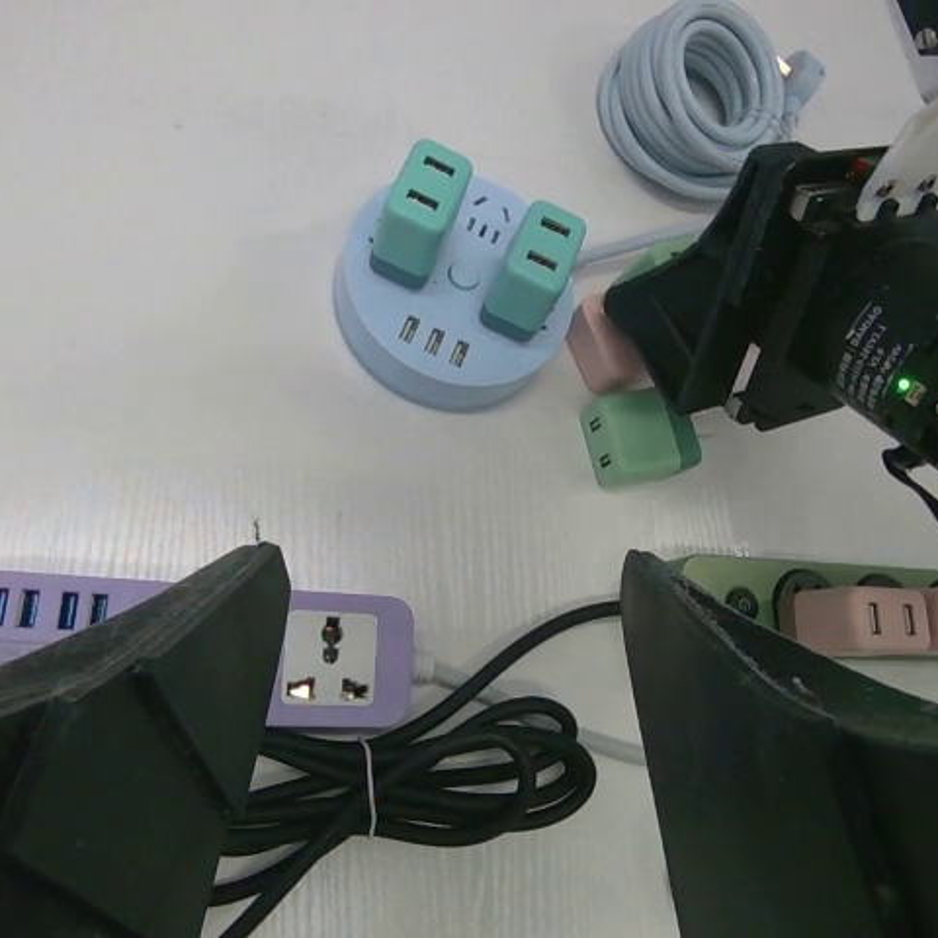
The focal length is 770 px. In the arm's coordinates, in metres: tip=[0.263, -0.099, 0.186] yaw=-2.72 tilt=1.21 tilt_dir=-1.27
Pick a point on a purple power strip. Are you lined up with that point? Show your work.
Purple power strip: pixel (346, 659)
Spot straight below the gripper: (345, 631)
Offset right in the picture ≈ 0.002 m
Offset up in the picture ≈ -0.010 m
Picture right, in the arm's axes = (cos(yaw), sin(yaw)) = (cos(-2.72), sin(-2.72)) = (-0.912, -0.409)
Picture up, in the arm's axes = (-sin(yaw), cos(yaw)) = (0.409, -0.912)
Move = offset right · picture right + offset up · picture up = 0.002 · (-0.912, -0.409) + (-0.010) · (0.409, -0.912) = (-0.006, 0.008) m
Goal = tip + move = (0.263, -0.099) + (-0.006, 0.008) = (0.257, -0.091) m
Length of the move = √((-0.006)² + 0.008²) = 0.010 m
Lined up (within 0.02 m)? 0.010 < 0.02, so yes
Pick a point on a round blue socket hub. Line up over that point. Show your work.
Round blue socket hub: pixel (421, 341)
Spot straight below the gripper: (345, 631)
Offset right in the picture ≈ 0.025 m
Offset up in the picture ≈ 0.124 m
Picture right, in the arm's axes = (cos(yaw), sin(yaw)) = (cos(-2.72), sin(-2.72)) = (-0.912, -0.409)
Picture up, in the arm's axes = (-sin(yaw), cos(yaw)) = (0.409, -0.912)
Move = offset right · picture right + offset up · picture up = 0.025 · (-0.912, -0.409) + 0.124 · (0.409, -0.912) = (0.028, -0.123) m
Goal = tip + move = (0.263, -0.099) + (0.028, -0.123) = (0.291, -0.222) m
Length of the move = √(0.028² + (-0.123)²) = 0.126 m
Lined up already (within 0.02 m)? 0.126 ≥ 0.02, so no
